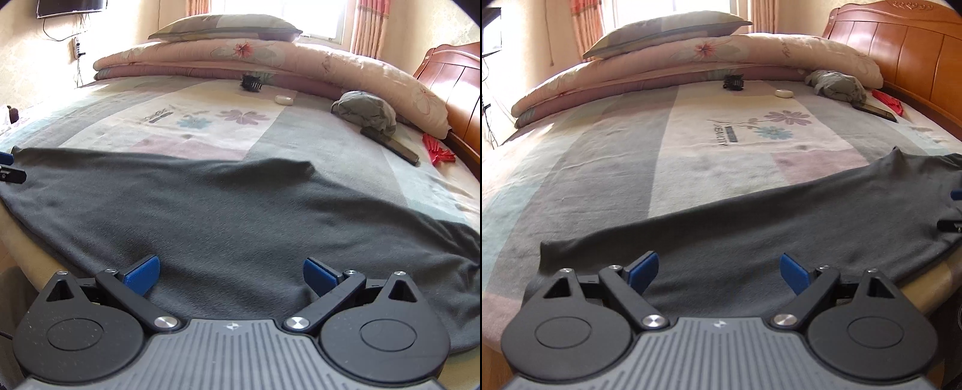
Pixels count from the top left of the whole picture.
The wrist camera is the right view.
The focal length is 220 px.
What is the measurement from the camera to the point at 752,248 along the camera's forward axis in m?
0.194

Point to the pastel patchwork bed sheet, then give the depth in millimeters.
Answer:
(626, 168), 319 millimeters

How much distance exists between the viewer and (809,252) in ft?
0.605

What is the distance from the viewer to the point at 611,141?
0.411 metres

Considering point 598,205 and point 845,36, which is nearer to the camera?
point 598,205

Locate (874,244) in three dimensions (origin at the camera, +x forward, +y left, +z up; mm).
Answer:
(179, -153, -41)

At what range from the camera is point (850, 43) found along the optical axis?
1.050 m

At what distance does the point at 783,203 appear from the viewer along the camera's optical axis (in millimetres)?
226

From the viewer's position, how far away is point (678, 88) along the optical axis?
74.1cm

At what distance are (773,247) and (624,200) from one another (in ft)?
0.610

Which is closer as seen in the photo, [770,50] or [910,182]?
[910,182]

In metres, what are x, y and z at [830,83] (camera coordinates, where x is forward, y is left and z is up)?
(0.593, -0.363, 0.392)

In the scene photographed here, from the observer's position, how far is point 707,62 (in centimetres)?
75.0

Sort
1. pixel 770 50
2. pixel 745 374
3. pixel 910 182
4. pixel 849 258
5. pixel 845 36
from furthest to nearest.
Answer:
1. pixel 845 36
2. pixel 770 50
3. pixel 910 182
4. pixel 849 258
5. pixel 745 374

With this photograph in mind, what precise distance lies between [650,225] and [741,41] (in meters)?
0.838

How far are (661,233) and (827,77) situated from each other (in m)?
0.740

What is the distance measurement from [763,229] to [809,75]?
819mm

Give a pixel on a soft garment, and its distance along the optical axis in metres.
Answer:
(752, 216), 0.217 metres

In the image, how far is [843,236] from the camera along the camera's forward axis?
19.2 cm
